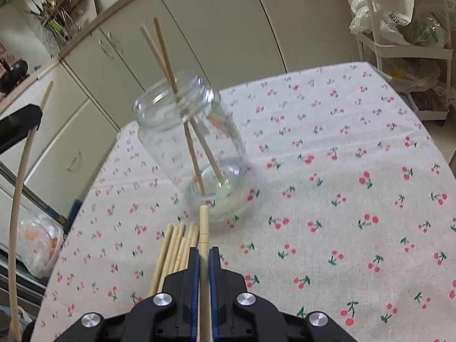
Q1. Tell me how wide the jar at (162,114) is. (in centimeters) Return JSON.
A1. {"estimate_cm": 7.8}

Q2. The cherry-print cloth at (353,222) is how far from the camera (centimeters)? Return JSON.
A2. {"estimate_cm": 15.9}

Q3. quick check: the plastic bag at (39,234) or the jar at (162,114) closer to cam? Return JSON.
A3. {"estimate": "jar"}

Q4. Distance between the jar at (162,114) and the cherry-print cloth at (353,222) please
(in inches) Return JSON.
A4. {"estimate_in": 7.0}

